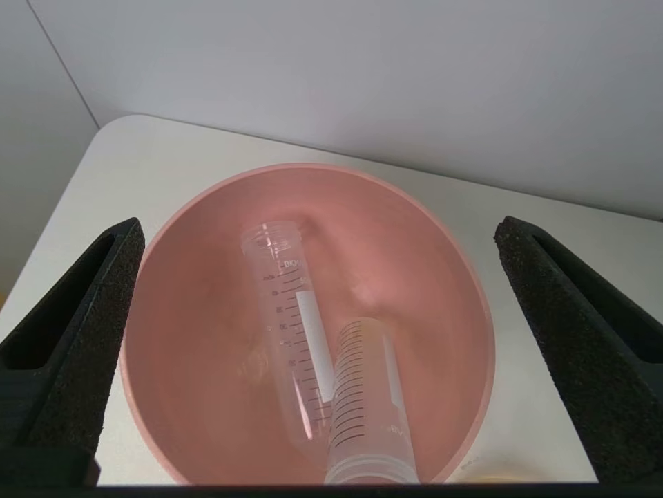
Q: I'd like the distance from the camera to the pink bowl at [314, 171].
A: 21.2 cm
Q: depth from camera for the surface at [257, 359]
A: 23.7 cm
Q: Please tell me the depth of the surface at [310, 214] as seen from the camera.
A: 23.4 cm
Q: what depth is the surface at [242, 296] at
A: 24.1 cm
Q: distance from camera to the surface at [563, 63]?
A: 21.9 cm
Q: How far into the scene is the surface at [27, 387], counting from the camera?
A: 6.5 cm
